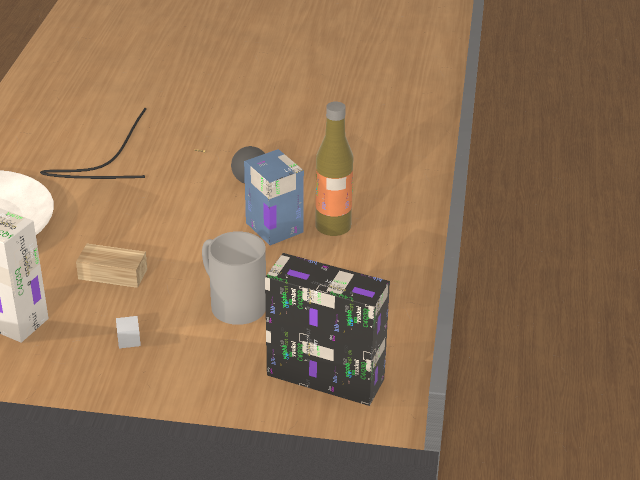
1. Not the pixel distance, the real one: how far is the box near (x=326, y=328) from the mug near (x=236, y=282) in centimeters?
It's about 20 centimetres.
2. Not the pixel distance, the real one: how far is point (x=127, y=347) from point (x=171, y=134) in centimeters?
It's about 59 centimetres.
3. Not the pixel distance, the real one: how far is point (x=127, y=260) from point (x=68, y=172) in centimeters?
It's about 33 centimetres.
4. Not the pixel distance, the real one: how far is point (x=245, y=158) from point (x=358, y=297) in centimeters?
It's about 56 centimetres.
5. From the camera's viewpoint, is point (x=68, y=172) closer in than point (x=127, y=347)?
no
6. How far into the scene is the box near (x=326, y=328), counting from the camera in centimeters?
Approximately 173 centimetres.
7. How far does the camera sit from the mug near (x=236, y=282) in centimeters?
The mug near (x=236, y=282) sits about 187 centimetres away.
